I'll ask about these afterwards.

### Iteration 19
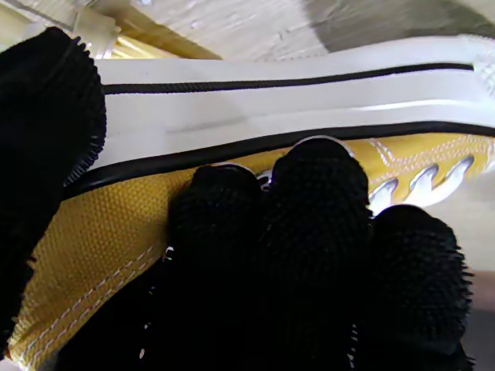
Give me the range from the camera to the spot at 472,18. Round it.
around 19 cm

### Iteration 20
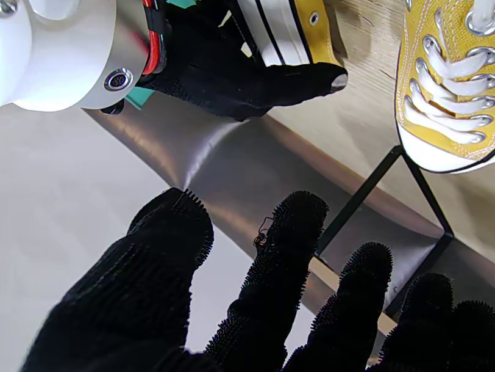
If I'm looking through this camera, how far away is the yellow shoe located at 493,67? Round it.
around 12 cm
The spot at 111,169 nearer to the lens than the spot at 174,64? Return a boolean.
false
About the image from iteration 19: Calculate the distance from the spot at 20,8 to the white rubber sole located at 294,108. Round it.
around 21 cm
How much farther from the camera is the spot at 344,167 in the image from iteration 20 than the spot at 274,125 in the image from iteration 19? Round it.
40 cm

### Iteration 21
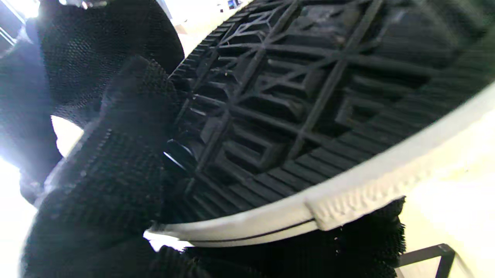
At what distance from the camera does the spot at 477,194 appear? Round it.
around 21 cm
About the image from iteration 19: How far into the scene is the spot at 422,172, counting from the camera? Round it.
around 18 cm

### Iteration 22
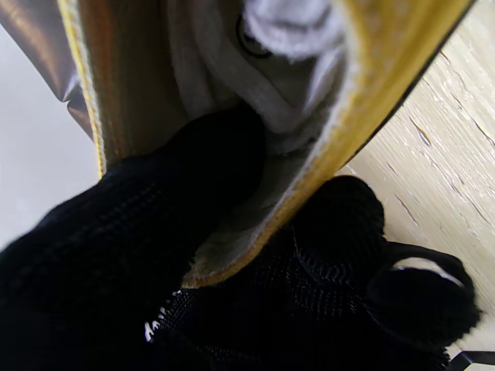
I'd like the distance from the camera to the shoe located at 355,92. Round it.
around 6 cm
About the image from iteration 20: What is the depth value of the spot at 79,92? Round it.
around 16 cm
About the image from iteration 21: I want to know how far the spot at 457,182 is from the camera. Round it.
around 23 cm
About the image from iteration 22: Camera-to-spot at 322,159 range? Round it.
around 7 cm
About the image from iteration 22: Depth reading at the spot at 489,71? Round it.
around 12 cm
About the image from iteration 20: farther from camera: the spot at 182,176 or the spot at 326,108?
the spot at 182,176
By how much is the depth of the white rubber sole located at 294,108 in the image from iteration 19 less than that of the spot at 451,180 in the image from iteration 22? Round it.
2 cm
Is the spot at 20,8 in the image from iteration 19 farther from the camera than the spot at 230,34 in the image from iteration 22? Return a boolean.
true
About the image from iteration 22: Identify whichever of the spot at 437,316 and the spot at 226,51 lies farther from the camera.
the spot at 226,51
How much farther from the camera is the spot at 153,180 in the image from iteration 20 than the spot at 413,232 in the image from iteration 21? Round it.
35 cm
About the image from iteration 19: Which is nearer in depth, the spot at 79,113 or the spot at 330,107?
the spot at 79,113
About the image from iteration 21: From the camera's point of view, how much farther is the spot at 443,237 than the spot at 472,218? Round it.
around 4 cm
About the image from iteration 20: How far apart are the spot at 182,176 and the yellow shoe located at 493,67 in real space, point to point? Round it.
around 58 cm
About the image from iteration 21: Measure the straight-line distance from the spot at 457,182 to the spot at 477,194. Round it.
around 2 cm
